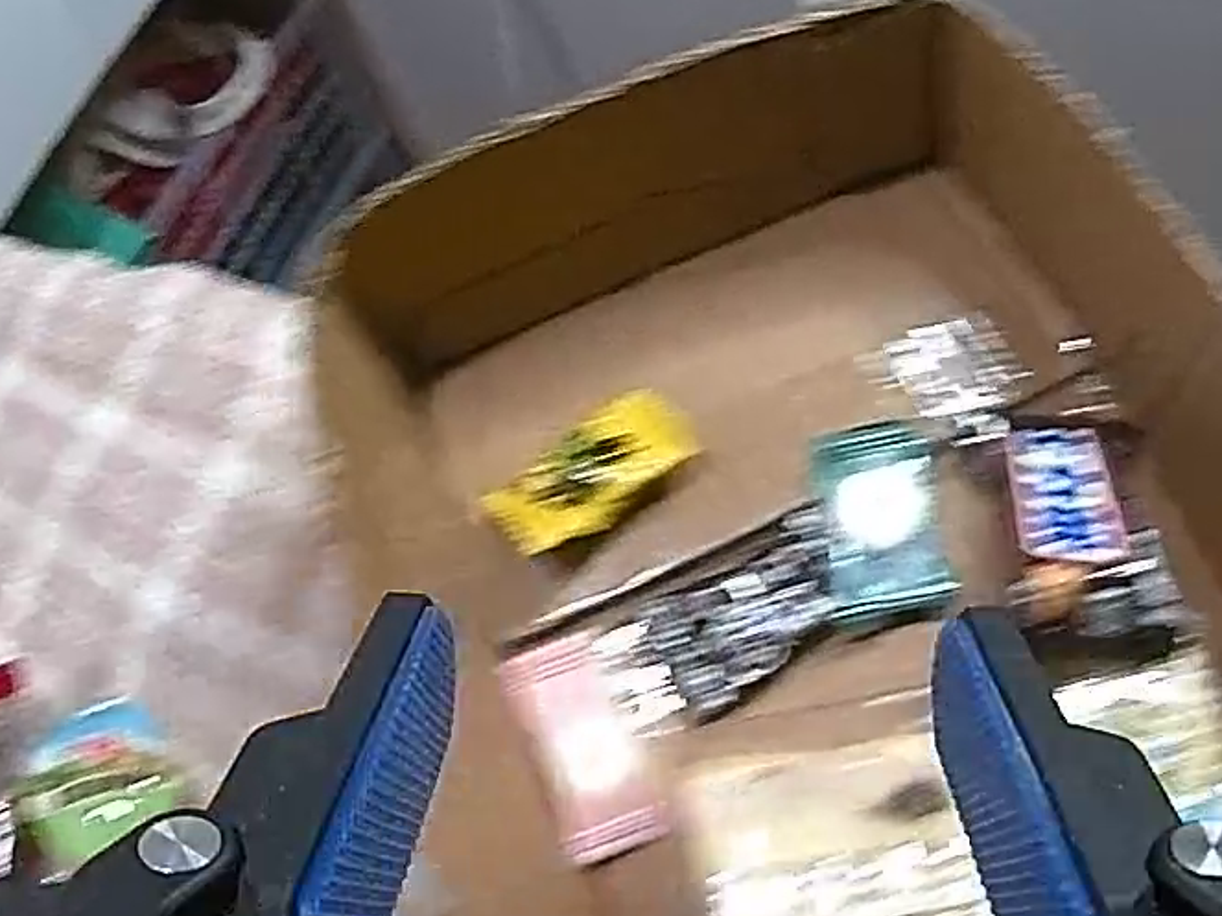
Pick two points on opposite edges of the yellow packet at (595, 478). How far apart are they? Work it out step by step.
True span ~ 4.9 cm
Edge pixels: (512, 543), (680, 413)
Span in pixels = sqrt((680 - 512)**2 + (543 - 413)**2) = 212 px
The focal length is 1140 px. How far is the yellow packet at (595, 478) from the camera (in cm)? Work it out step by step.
Distance = focal length * true span / span in pixels = 1140 * 4.9 / 212 = 26.3 cm
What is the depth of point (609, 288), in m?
0.29
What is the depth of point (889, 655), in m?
0.24
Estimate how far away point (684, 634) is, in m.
0.24
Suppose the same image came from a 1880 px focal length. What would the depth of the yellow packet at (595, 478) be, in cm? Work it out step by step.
Distance = focal length * true span / span in pixels = 1880 * 4.9 / 212 = 43.5 cm
